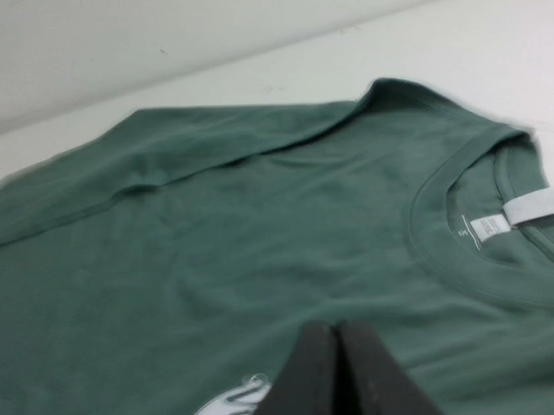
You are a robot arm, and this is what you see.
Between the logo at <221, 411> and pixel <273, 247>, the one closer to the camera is the logo at <221, 411>.
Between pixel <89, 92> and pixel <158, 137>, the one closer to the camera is pixel <158, 137>.
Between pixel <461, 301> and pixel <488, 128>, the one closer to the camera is pixel <461, 301>.
